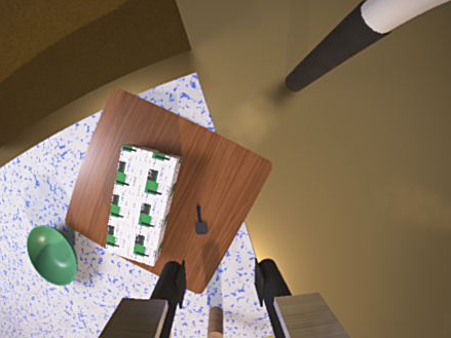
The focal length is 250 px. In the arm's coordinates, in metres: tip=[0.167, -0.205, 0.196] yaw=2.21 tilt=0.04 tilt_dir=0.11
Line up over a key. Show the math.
Key: pixel (200, 224)
Spot straight below the gripper: (221, 193)
Gap right in the image ~ -0.038 m
Gap up in the image ~ -0.056 m
Image right, in the arm's axes = (cos(yaw), sin(yaw)) = (cos(2.21), sin(2.21)) = (-0.597, 0.803)
Image up, in the arm's axes = (-sin(yaw), cos(yaw)) = (-0.803, -0.597)
Move = gap right * image right + gap up * image up = -0.038 * (-0.597, 0.803) + (-0.056) * (-0.803, -0.597) = (0.068, 0.003) m
New position = tip + move = (0.167, -0.205) + (0.068, 0.003) = (0.235, -0.202) m
Distance to move = sqrt(0.068**2 + 0.003**2) = 0.068 m
Lined up before moving (within 0.02 m)? 0.068 >= 0.02, so no
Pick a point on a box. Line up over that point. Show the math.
Box: pixel (141, 202)
Spot straight below the gripper: (221, 193)
Gap right in the image ~ -0.133 m
Gap up in the image ~ -0.003 m
Image right, in the arm's axes = (cos(yaw), sin(yaw)) = (cos(2.21), sin(2.21)) = (-0.597, 0.803)
Image up, in the arm's axes = (-sin(yaw), cos(yaw)) = (-0.803, -0.597)
Move = gap right * image right + gap up * image up = -0.133 * (-0.597, 0.803) + (-0.003) * (-0.803, -0.597) = (0.082, -0.105) m
New position = tip + move = (0.167, -0.205) + (0.082, -0.105) = (0.249, -0.310) m
Distance to move = sqrt(0.082**2 + (-0.105)**2) = 0.133 m
Lined up before moving (within 0.02 m)? 0.133 >= 0.02, so no
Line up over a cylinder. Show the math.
Cylinder: pixel (215, 325)
Spot straight below the gripper: (221, 193)
Gap right in the image ~ -0.016 m
Gap up in the image ~ -0.246 m
Image right, in the arm's axes = (cos(yaw), sin(yaw)) = (cos(2.21), sin(2.21)) = (-0.597, 0.803)
Image up, in the arm's axes = (-sin(yaw), cos(yaw)) = (-0.803, -0.597)
Move = gap right * image right + gap up * image up = -0.016 * (-0.597, 0.803) + (-0.246) * (-0.803, -0.597) = (0.207, 0.134) m
New position = tip + move = (0.167, -0.205) + (0.207, 0.134) = (0.374, -0.071) m
Distance to move = sqrt(0.207**2 + 0.134**2) = 0.247 m
Lined up before moving (within 0.02 m)? 0.247 >= 0.02, so no
